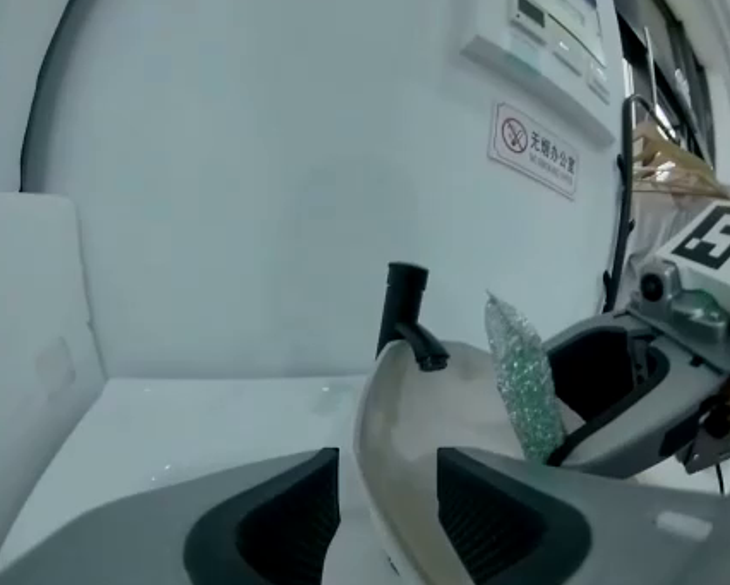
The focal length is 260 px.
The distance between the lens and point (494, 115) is 368 millimetres.
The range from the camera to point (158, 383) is 279 millimetres.
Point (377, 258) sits 367 millimetres from the camera.
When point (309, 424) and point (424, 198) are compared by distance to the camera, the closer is point (309, 424).
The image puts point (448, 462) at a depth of 77 millimetres.
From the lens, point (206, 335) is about 325 millimetres away.
